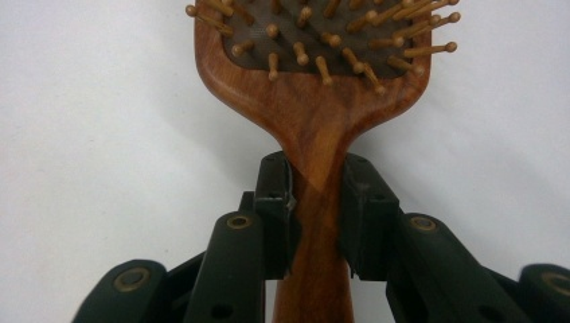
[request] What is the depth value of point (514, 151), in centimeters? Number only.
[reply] 14.7
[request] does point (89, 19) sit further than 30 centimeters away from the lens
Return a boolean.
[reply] False
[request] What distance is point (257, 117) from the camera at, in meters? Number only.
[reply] 0.083
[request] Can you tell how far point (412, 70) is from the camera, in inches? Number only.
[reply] 3.3
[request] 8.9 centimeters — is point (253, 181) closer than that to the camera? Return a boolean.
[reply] False
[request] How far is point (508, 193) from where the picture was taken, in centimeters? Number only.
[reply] 14.4
